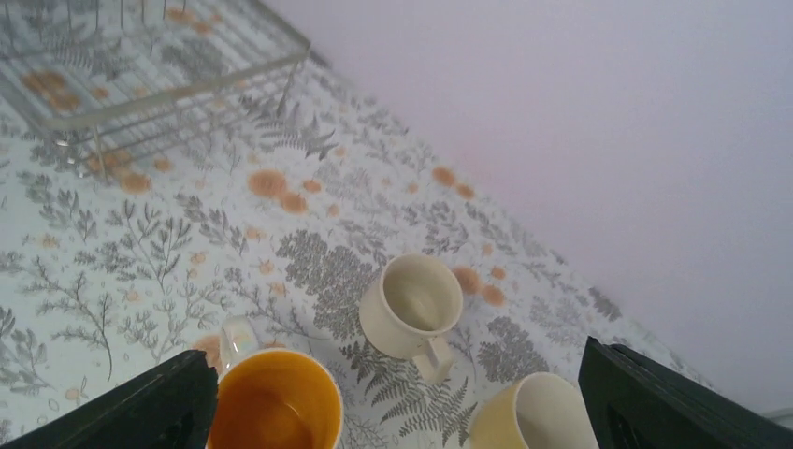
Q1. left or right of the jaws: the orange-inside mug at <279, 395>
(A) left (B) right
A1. A

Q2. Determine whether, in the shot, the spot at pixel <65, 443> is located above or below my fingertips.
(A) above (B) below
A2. B

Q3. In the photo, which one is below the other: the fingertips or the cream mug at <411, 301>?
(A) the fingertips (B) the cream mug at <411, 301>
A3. A

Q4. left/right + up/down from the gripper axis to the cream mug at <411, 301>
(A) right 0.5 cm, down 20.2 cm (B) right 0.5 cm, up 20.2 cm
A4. A

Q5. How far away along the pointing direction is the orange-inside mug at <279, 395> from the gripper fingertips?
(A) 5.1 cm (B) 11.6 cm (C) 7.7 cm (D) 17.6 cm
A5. D

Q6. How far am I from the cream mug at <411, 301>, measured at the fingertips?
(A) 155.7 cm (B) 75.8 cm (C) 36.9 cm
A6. C

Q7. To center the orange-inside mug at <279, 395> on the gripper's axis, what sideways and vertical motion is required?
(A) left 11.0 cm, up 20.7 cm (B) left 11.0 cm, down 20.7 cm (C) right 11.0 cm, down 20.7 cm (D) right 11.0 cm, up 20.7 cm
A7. B

